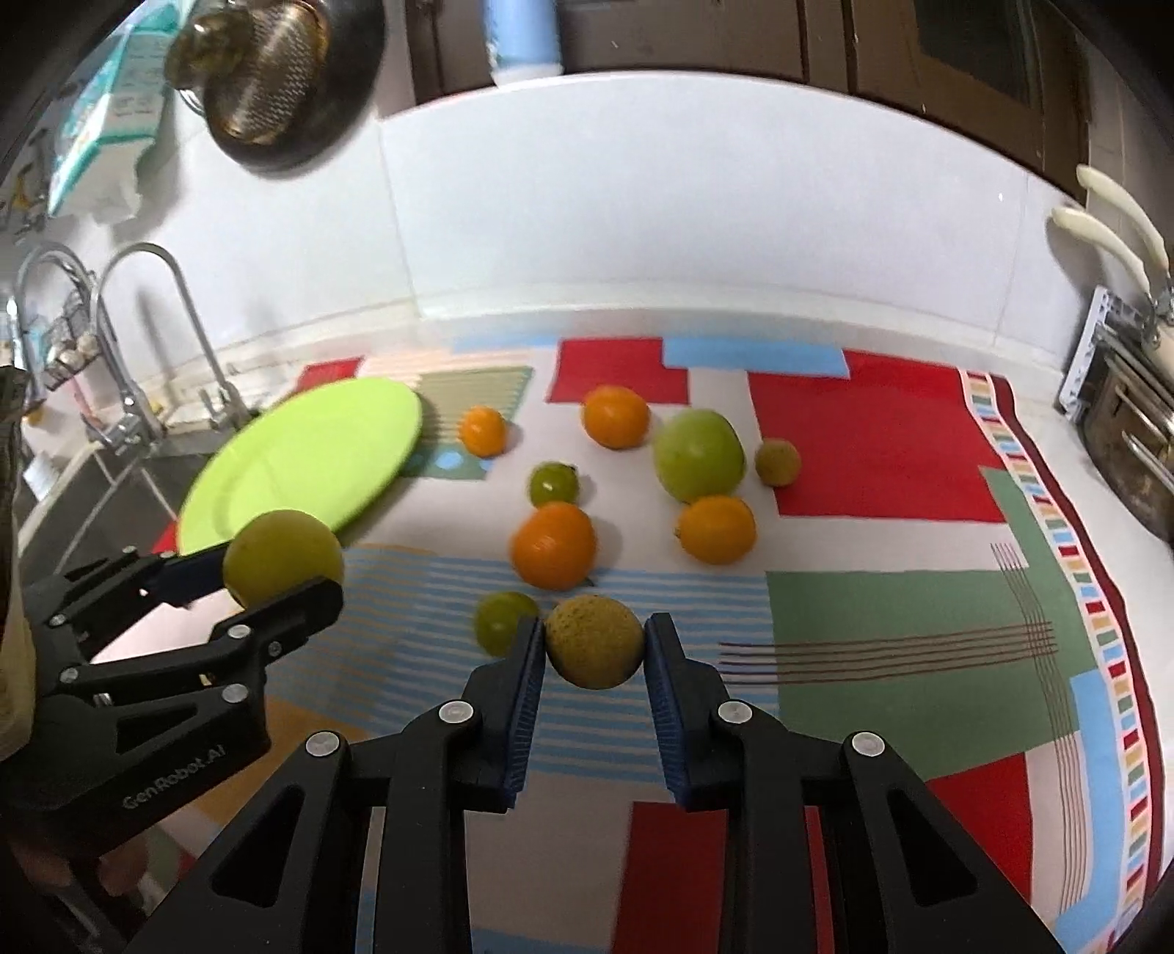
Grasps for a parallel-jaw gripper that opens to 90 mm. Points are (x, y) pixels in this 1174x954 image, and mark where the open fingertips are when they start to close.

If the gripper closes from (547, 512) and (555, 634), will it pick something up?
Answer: Yes

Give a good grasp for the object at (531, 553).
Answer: [[495, 579], [620, 552]]

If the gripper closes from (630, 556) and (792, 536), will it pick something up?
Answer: Yes

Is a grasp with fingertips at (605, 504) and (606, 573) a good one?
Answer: No

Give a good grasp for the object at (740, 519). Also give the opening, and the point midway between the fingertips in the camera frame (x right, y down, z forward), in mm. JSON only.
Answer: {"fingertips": [[665, 525], [767, 558]], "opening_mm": 54, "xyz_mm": [59, 18, 215]}

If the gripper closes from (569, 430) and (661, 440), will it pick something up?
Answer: Yes

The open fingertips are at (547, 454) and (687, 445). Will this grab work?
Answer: No

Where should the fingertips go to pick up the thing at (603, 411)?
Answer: [[549, 437], [682, 428]]

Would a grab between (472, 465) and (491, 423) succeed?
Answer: Yes

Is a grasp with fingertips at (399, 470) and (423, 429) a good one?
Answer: No

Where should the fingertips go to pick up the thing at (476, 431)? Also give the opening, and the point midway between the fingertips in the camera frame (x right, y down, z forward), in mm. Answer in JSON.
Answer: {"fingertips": [[455, 467], [514, 420]], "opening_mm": 57, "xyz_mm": [-69, -40, 286]}

